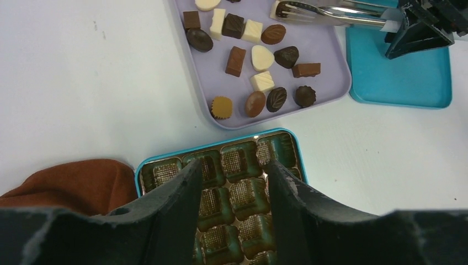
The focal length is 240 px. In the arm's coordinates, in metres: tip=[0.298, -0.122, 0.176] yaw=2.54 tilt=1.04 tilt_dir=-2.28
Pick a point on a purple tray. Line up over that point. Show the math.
Purple tray: at (314, 38)
Where the gripper would land: (217, 166)
Error right in the image ≈ 0.150 m
Error up in the image ≈ 0.189 m
Image right, in the arm's axes = (cos(yaw), sin(yaw)) = (cos(2.54), sin(2.54)) = (-0.824, 0.566)
Image up, in the arm's axes = (-sin(yaw), cos(yaw)) = (-0.566, -0.824)
Move = error right * image right + error up * image up = 0.150 * (-0.824, 0.566) + 0.189 * (-0.566, -0.824) = (-0.231, -0.071) m
Target = tip + move = (0.298, -0.122) + (-0.231, -0.071) = (0.067, -0.193) m
Length of the move = sqrt((-0.231)^2 + (-0.071)^2) = 0.242 m
Lined up before moving (within 0.02 m)? 0.242 >= 0.02, so no
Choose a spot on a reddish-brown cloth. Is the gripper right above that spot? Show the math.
Reddish-brown cloth: at (88, 186)
Where the gripper would land: (217, 166)
Error right in the image ≈ -0.146 m
Error up in the image ≈ -0.022 m
Image right, in the arm's axes = (cos(yaw), sin(yaw)) = (cos(2.54), sin(2.54)) = (-0.824, 0.566)
Image up, in the arm's axes = (-sin(yaw), cos(yaw)) = (-0.566, -0.824)
Move = error right * image right + error up * image up = -0.146 * (-0.824, 0.566) + (-0.022) * (-0.566, -0.824) = (0.133, -0.065) m
Target = tip + move = (0.298, -0.122) + (0.133, -0.065) = (0.431, -0.187) m
Length of the move = sqrt(0.133^2 + (-0.065)^2) = 0.148 m
Lined up (within 0.02 m)? 0.148 >= 0.02, so no
